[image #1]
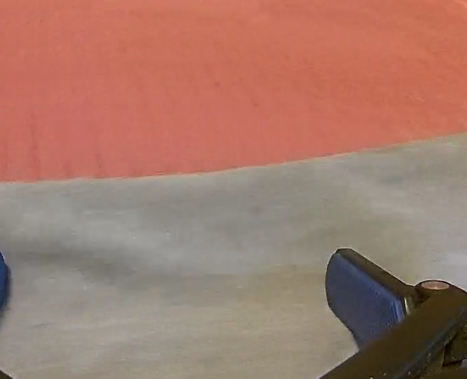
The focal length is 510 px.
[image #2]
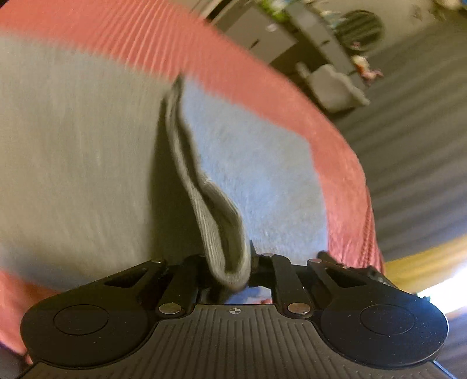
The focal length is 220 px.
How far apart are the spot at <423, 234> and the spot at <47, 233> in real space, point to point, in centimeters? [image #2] Roughly 170.3 cm in a straight line.
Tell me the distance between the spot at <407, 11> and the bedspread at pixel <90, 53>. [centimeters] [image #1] They're about 21.4 cm apart.
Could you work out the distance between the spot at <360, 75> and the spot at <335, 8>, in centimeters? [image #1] I'd say 9.7 cm.
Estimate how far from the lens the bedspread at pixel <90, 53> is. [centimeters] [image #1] That's 24.7 cm.
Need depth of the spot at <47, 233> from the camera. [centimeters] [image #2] 11.8 cm, roughly.
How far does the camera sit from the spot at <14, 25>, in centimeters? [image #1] 27.4 cm or so.
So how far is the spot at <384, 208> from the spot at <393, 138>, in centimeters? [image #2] Somewhere around 57.3 cm.
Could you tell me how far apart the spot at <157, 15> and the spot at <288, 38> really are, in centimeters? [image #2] My estimate is 128.7 cm.
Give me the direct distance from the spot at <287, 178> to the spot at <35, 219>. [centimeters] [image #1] They're about 8.4 cm apart.
